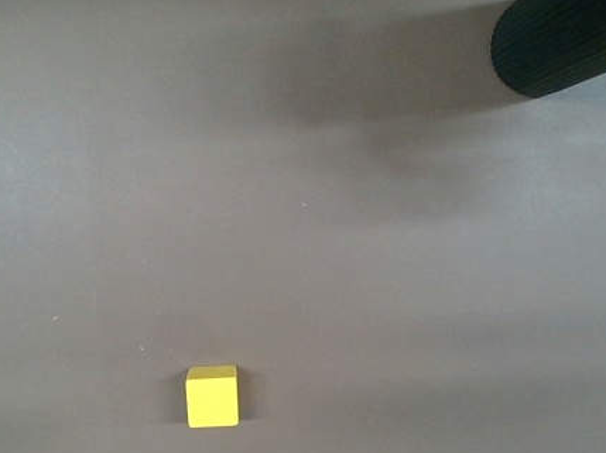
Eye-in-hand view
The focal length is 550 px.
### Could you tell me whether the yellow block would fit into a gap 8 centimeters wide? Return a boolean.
True

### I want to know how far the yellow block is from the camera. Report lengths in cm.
52.6 centimeters.

